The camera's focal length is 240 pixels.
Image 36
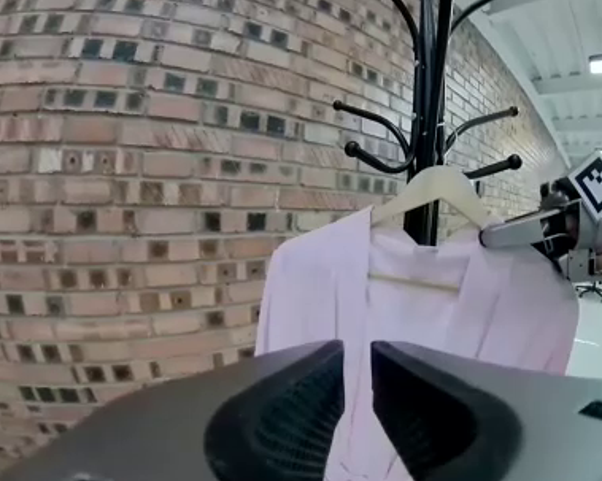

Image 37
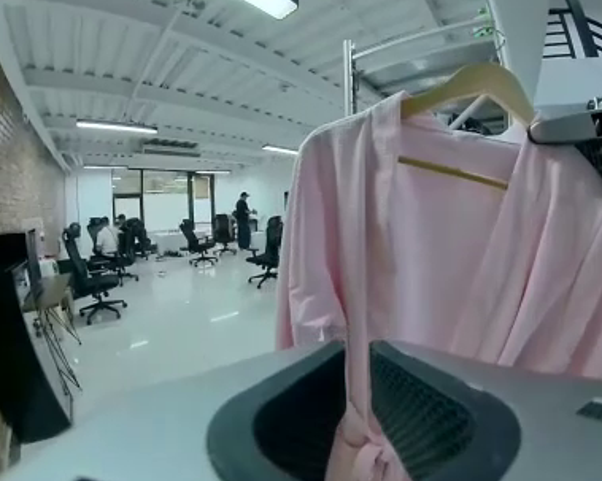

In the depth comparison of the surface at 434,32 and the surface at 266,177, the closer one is the surface at 434,32.
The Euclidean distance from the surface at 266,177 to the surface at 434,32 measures 5396 mm.
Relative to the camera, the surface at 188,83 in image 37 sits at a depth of 2965 mm.
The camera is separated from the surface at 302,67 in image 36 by 551 mm.
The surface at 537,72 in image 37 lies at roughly 1364 mm from the camera.
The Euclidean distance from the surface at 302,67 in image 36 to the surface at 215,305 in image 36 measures 643 mm.
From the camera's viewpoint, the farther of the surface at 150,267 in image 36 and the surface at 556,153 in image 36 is the surface at 556,153 in image 36.
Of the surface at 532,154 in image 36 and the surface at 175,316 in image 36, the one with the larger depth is the surface at 532,154 in image 36.
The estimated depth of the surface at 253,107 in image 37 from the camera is 3930 mm.
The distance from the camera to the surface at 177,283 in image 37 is 4739 mm.
